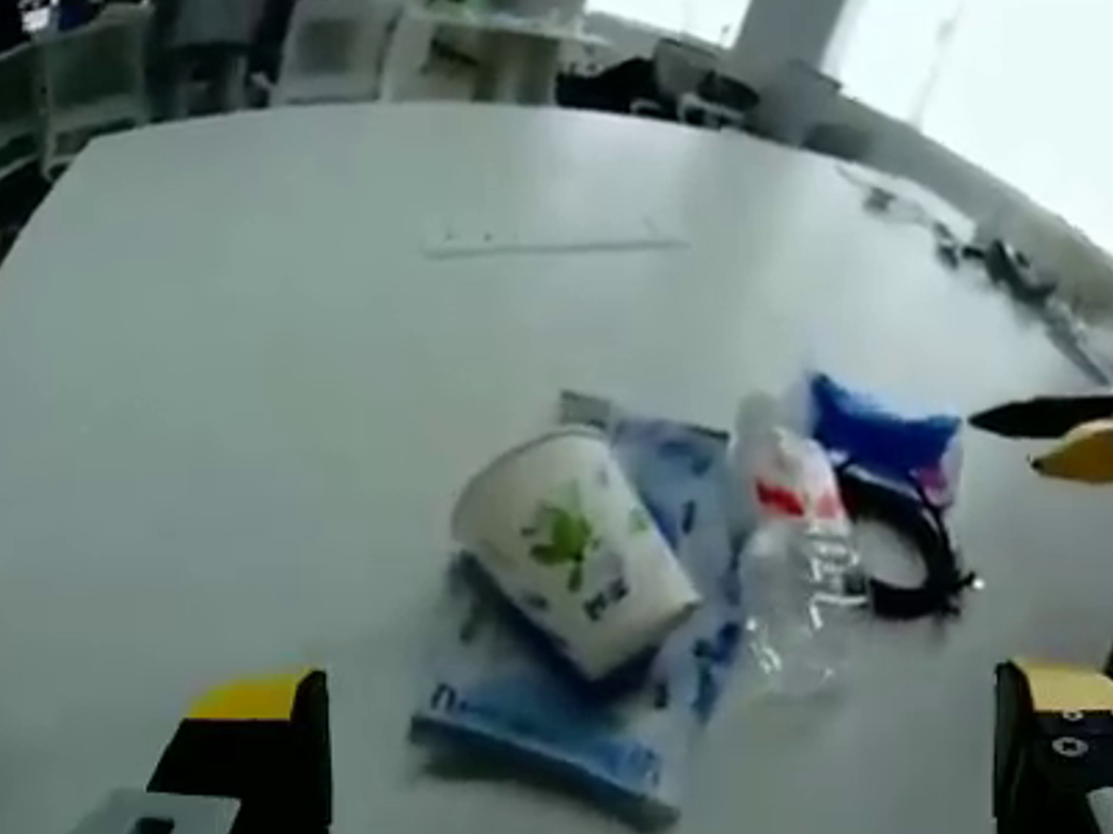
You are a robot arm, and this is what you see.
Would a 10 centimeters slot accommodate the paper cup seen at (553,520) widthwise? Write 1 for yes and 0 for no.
1
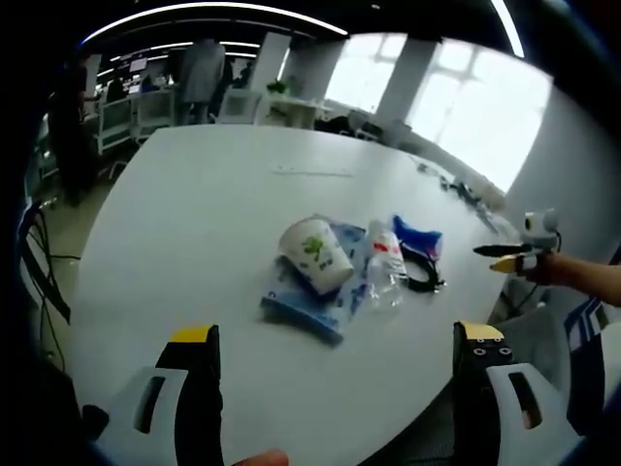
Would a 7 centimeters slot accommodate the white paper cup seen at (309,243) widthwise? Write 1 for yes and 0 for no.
1
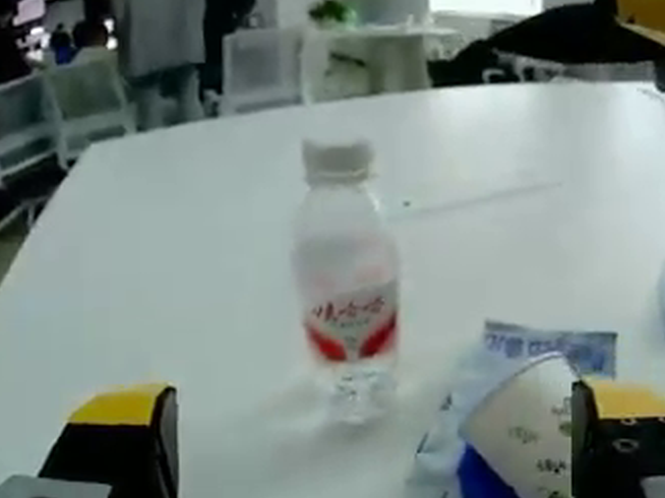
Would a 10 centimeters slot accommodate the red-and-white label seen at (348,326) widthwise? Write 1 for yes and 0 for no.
1
